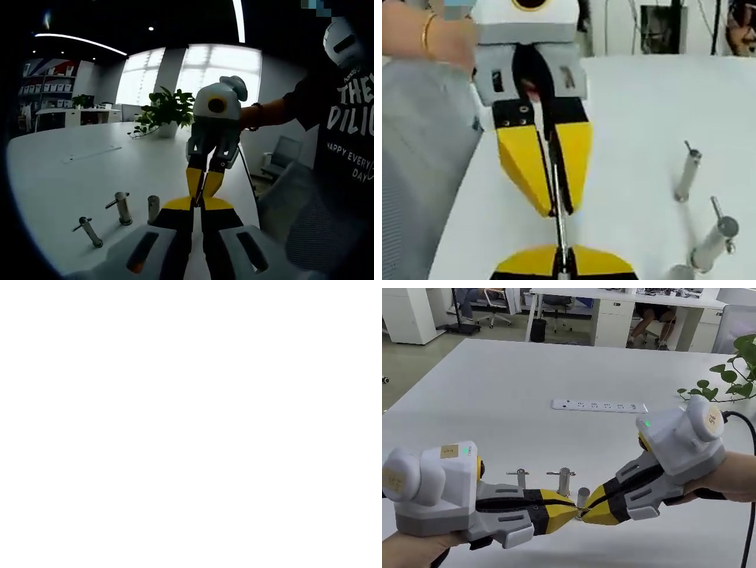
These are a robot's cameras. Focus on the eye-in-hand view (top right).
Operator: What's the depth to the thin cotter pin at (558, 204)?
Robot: The camera is 11.7 centimeters from the thin cotter pin at (558, 204).
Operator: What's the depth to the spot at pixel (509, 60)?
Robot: The camera is 16.6 centimeters from the spot at pixel (509, 60).
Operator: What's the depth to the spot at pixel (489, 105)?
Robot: The camera is 13.8 centimeters from the spot at pixel (489, 105).
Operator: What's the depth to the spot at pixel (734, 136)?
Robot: The camera is 31.1 centimeters from the spot at pixel (734, 136).
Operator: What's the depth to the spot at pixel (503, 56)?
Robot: The camera is 16.6 centimeters from the spot at pixel (503, 56).
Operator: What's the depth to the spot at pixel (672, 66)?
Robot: The camera is 49.3 centimeters from the spot at pixel (672, 66).
